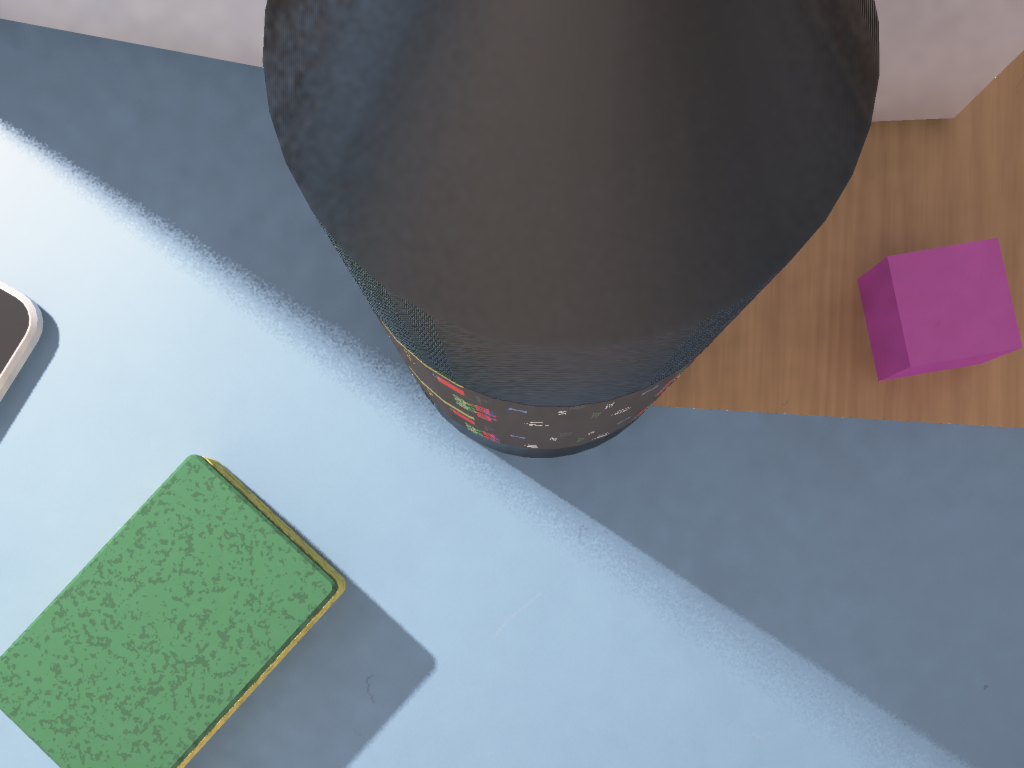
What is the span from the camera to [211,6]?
37.7 centimetres

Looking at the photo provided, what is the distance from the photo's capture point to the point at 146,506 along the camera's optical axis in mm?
379

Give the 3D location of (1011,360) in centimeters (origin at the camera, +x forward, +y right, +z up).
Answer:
(40.9, 16.1, 0.8)

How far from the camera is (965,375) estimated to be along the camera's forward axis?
409mm

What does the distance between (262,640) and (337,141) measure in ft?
0.79

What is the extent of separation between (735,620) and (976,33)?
7.37 inches

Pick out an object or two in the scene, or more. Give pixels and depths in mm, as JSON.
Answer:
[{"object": "cube", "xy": [939, 309], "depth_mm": 377}]

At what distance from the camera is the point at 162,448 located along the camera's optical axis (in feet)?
1.34

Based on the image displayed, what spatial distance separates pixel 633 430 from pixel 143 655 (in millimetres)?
165

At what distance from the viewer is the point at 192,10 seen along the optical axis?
38.4 centimetres

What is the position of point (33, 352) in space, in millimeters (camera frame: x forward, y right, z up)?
(411, -155, 10)

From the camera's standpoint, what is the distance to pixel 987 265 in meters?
0.38

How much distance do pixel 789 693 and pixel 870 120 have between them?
25.9 cm

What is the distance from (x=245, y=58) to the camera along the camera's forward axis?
1.368ft

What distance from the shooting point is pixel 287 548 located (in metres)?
0.38

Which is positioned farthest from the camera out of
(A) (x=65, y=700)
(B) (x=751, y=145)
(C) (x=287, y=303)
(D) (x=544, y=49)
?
(C) (x=287, y=303)

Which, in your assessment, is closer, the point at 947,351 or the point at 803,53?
the point at 803,53

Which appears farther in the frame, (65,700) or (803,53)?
(65,700)
